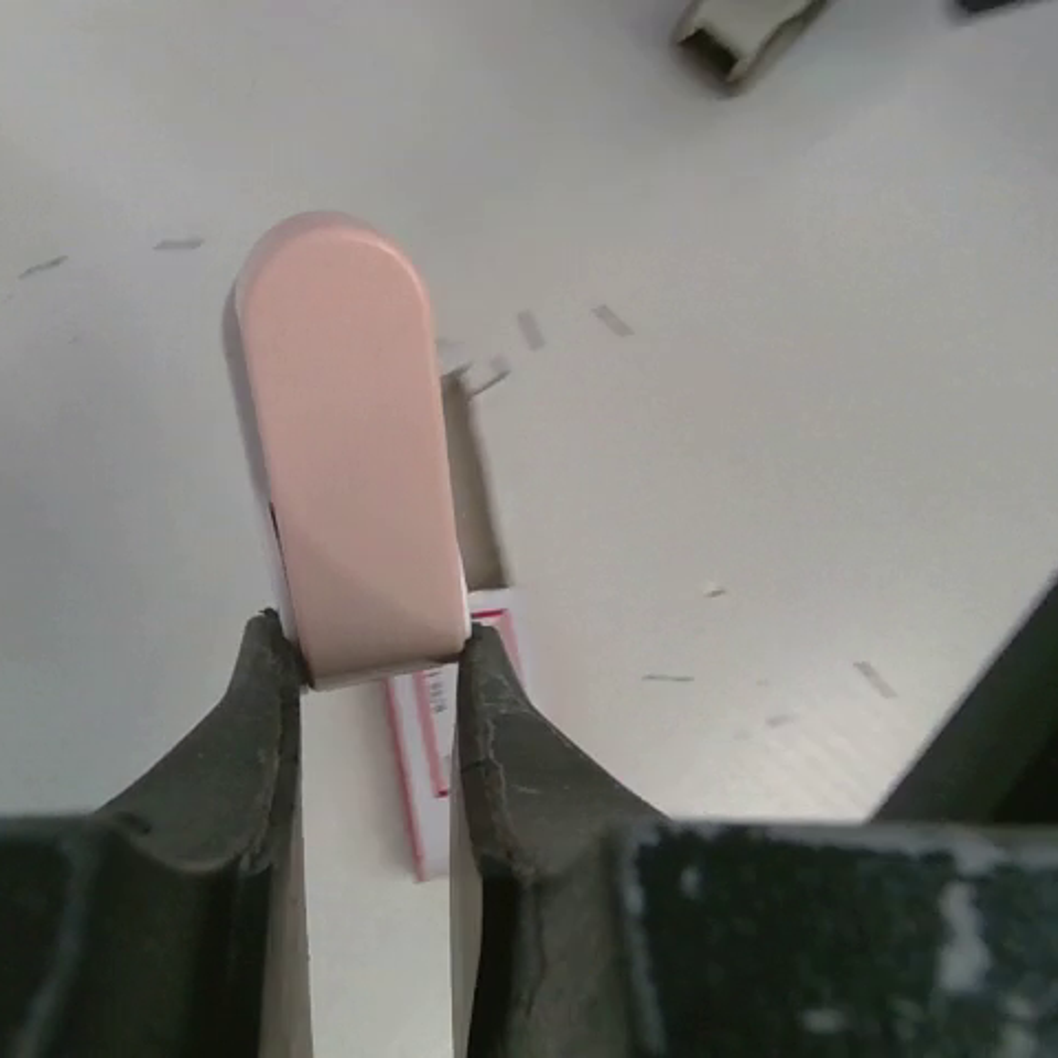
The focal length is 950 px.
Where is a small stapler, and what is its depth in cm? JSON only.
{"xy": [342, 441], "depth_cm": 11.7}
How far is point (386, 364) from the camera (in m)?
0.115
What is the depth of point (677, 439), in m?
0.271
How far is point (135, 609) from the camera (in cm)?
24.9
